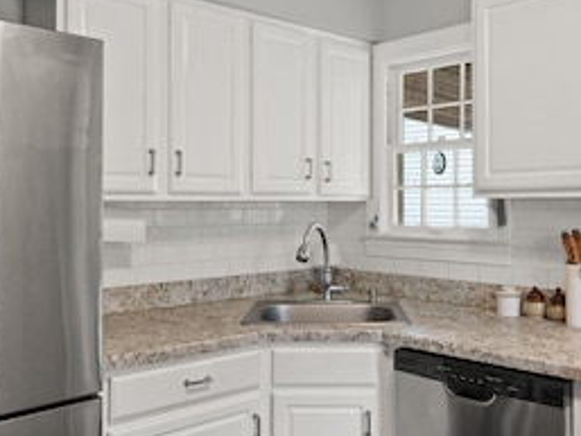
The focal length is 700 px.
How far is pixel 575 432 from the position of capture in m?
1.94

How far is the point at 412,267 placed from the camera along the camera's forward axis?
10.9 feet

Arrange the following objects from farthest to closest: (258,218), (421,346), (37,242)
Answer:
1. (258,218)
2. (421,346)
3. (37,242)

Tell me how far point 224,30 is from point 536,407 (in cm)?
184

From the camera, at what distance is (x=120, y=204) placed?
2.94 metres

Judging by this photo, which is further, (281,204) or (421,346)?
(281,204)

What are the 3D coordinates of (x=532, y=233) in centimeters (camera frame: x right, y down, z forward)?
(102, 6, 288)

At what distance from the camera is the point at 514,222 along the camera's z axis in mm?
2942

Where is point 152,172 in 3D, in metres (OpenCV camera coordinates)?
(-0.51, -0.17, 2.62)

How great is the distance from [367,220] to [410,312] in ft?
2.28

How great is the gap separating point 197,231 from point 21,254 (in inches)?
54.9

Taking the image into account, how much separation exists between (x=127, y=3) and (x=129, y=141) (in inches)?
19.6

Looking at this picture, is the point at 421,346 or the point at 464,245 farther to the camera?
the point at 464,245

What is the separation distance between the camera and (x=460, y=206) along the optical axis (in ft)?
10.5

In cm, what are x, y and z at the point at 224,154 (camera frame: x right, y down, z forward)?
(-26, -26, 286)

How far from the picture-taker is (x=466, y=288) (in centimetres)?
308

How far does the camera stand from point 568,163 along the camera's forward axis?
2341 millimetres

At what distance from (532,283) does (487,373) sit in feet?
2.79

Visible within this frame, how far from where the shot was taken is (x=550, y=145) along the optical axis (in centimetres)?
239

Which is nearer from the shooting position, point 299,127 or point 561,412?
point 561,412

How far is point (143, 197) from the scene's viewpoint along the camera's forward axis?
2597 millimetres

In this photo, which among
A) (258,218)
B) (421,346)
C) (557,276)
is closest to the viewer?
(421,346)

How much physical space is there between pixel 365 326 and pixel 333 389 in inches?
9.9
